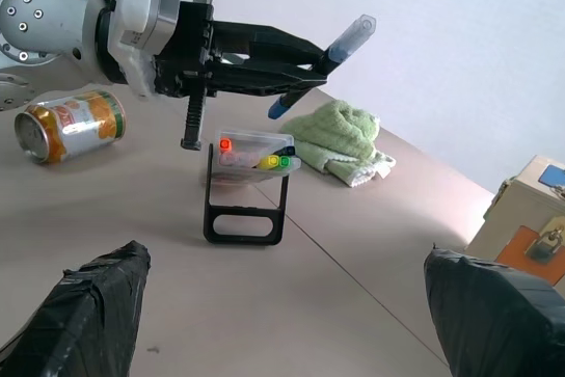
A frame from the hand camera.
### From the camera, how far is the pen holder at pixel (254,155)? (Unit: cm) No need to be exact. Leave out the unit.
35

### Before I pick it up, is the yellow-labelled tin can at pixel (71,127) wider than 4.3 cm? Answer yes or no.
Yes

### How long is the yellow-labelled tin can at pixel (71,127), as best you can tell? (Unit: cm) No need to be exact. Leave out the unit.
11

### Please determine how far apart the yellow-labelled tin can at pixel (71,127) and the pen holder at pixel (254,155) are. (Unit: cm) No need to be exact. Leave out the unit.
20

